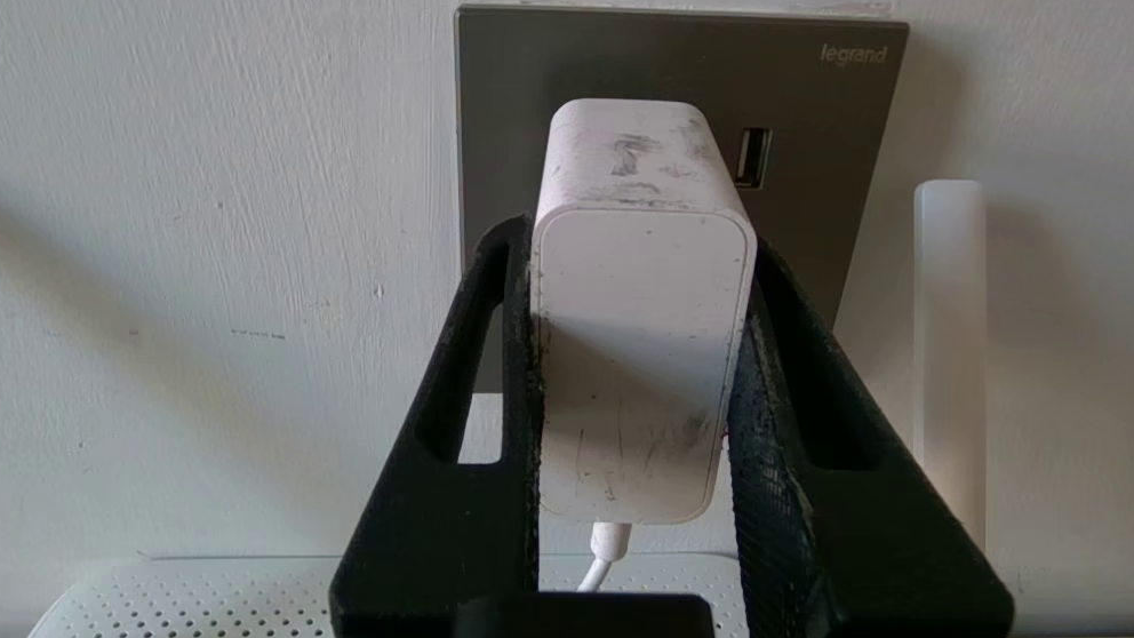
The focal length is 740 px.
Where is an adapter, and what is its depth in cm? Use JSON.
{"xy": [643, 333], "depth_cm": 10.3}
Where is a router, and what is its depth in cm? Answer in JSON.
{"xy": [205, 600], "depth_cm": 20.8}
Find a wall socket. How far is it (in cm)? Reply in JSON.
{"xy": [833, 116], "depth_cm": 14.8}
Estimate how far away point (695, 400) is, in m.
0.109
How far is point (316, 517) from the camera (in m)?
0.211
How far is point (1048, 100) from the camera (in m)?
0.154
